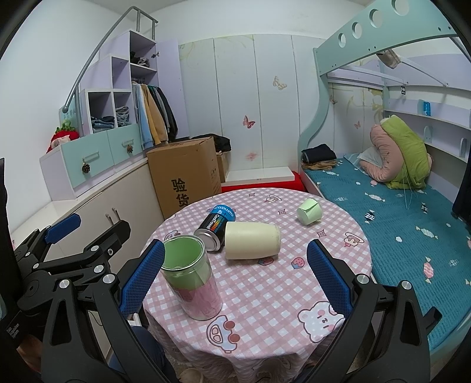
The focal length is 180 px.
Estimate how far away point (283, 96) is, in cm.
158.4
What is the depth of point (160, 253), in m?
0.10
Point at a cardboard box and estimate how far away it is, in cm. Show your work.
Position in the image: (223, 161)
Opposite edges: (222, 152), (222, 183)
Span in the image = 183 - 152 = 31 px
Real span ~ 29.5 cm
Depth = focal length * real span / span in the image = 180 * 29.5 / 31 = 171.3 cm
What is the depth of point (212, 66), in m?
1.50
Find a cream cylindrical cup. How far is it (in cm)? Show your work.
Position in the image: (247, 239)
Opposite edges: (225, 240), (280, 240)
Span in the image = 280 - 225 = 55 px
Real span ~ 10.5 cm
Depth = focal length * real span / span in the image = 180 * 10.5 / 55 = 34.4 cm
